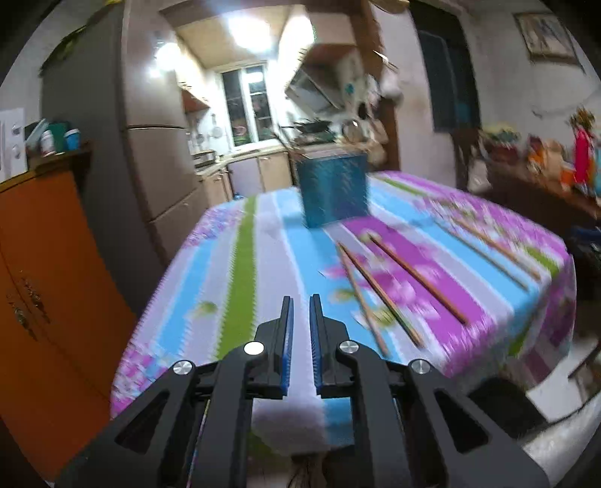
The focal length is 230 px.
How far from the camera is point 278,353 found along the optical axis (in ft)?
0.26

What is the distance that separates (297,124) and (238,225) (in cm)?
203.6

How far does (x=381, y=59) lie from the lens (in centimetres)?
108.8

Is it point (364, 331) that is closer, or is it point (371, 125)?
point (364, 331)

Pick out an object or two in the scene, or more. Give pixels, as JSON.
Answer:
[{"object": "cabinet", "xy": [49, 285]}]

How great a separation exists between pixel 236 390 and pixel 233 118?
3783mm

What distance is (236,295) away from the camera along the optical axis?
12.18 inches

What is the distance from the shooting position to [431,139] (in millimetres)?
1421

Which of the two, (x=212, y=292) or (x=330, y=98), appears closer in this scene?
(x=212, y=292)

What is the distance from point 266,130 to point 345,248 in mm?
3512

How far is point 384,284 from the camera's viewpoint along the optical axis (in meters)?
0.28

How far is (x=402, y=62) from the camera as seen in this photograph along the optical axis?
1122 millimetres

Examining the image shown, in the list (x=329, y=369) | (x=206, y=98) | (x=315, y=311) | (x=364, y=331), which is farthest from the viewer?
(x=206, y=98)

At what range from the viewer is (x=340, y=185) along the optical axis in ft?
1.43

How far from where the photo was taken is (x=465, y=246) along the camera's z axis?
1.023ft

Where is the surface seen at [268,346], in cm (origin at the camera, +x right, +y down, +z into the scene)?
(-1.3, 3.8, 8.4)

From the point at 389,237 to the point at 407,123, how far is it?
1415 millimetres

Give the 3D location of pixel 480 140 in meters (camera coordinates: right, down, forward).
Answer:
(1.629, -0.983, 1.453)
